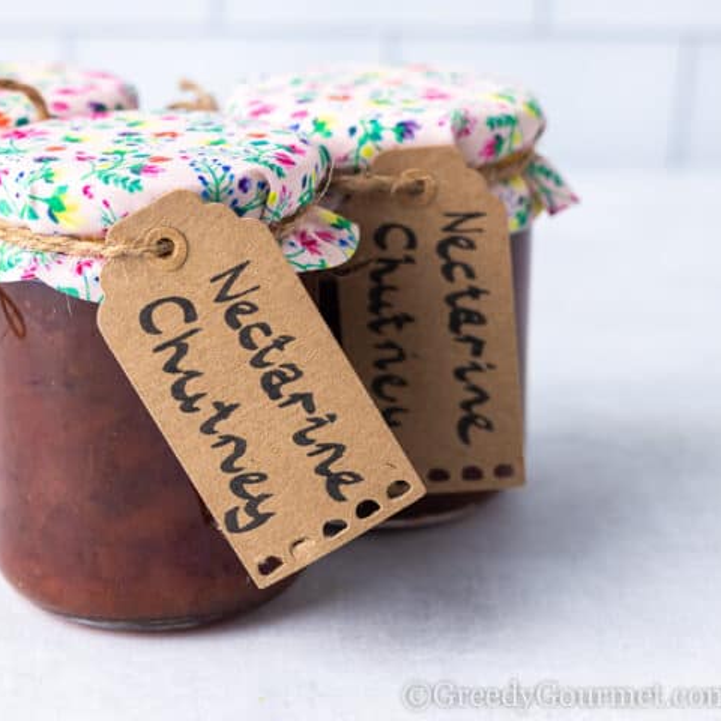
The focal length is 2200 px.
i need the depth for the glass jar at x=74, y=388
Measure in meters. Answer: Looks like 0.444 m.
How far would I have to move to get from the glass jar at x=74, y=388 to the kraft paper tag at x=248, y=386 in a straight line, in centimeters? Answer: I get 3.7 cm.
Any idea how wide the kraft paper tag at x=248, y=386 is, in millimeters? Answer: 38 mm
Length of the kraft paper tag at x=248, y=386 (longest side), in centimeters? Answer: 7.7 cm or so.
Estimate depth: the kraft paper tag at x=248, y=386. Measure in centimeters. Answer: About 43.3 cm from the camera.
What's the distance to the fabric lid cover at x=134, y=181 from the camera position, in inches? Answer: Looks like 16.7 in.
